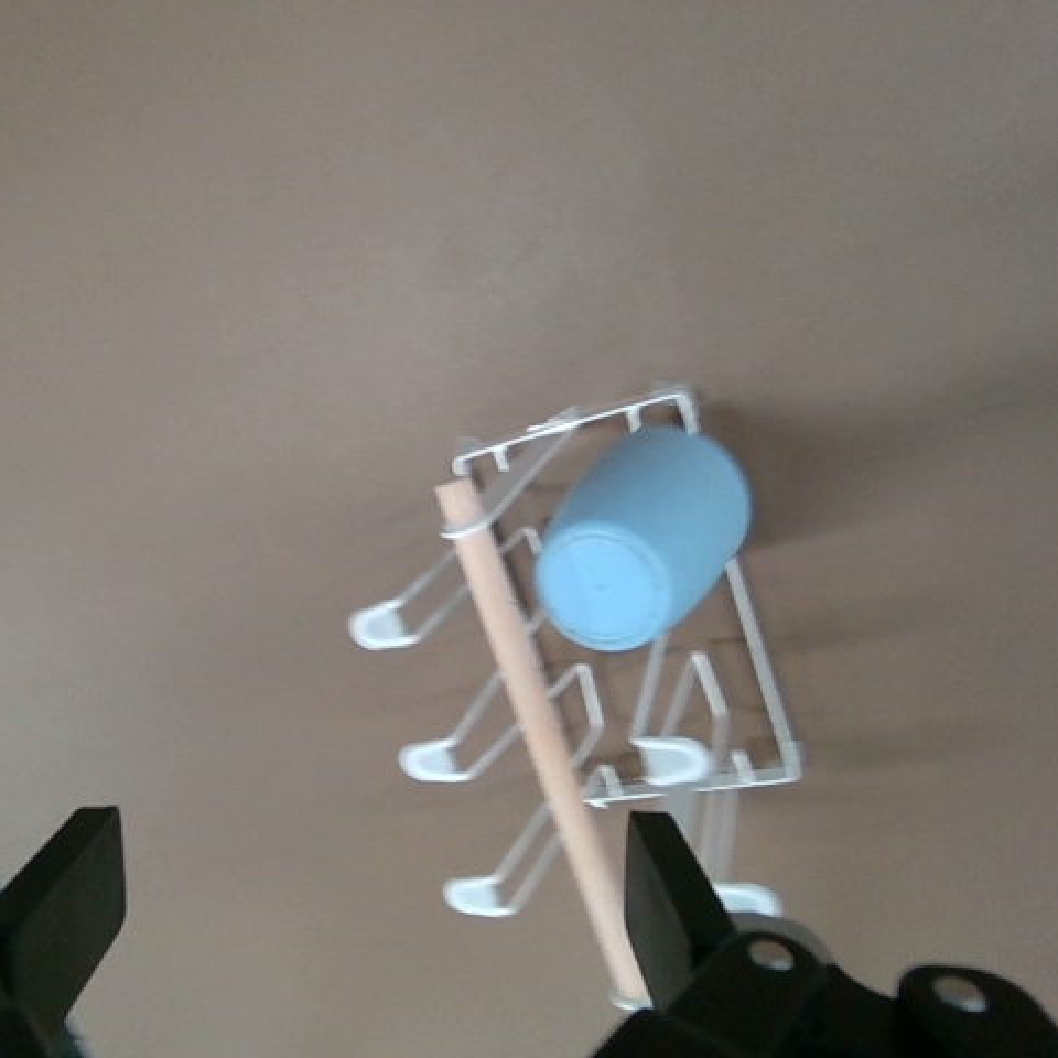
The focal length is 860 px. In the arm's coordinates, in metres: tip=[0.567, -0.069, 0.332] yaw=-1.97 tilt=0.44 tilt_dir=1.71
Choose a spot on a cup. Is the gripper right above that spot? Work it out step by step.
Cup: at (642, 536)
Spot straight below the gripper: (577, 570)
Error right in the picture ~ 0.023 m
Error up in the picture ~ 0.015 m
Picture right, in the arm's axes = (cos(yaw), sin(yaw)) = (cos(-1.97), sin(-1.97)) = (-0.389, -0.921)
Picture up, in the arm's axes = (-sin(yaw), cos(yaw)) = (0.921, -0.389)
Move = error right * picture right + error up * picture up = 0.023 * (-0.389, -0.921) + 0.015 * (0.921, -0.389) = (0.005, -0.027) m
New position = tip + move = (0.567, -0.069) + (0.005, -0.027) = (0.572, -0.096) m
Length of the move = sqrt(0.005**2 + (-0.027)**2) = 0.027 m
Lined up (within 0.02 m)? 0.027 >= 0.02, so no
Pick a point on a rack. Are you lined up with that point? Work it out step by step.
Rack: at (772, 702)
Spot straight below the gripper: (577, 570)
Error right in the picture ~ 0.078 m
Error up in the picture ~ -0.125 m
Picture right, in the arm's axes = (cos(yaw), sin(yaw)) = (cos(-1.97), sin(-1.97)) = (-0.389, -0.921)
Picture up, in the arm's axes = (-sin(yaw), cos(yaw)) = (0.921, -0.389)
Move = error right * picture right + error up * picture up = 0.078 * (-0.389, -0.921) + (-0.125) * (0.921, -0.389) = (-0.145, -0.023) m
New position = tip + move = (0.567, -0.069) + (-0.145, -0.023) = (0.422, -0.092) m
Length of the move = sqrt((-0.145)**2 + (-0.023)**2) = 0.147 m
Lined up (within 0.02 m)? 0.147 >= 0.02, so no
